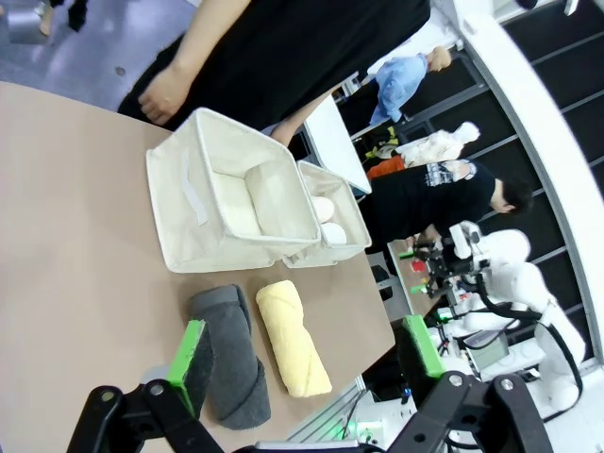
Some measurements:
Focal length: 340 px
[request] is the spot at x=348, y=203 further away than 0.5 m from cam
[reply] Yes
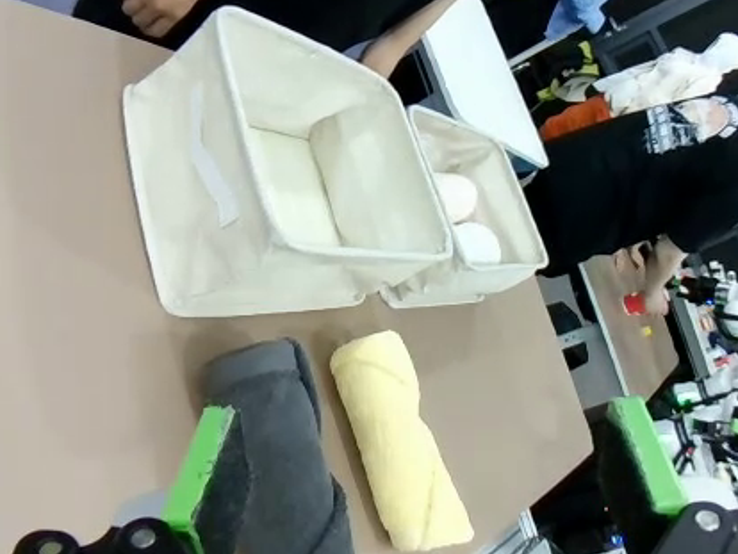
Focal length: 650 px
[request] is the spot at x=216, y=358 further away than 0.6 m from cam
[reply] No
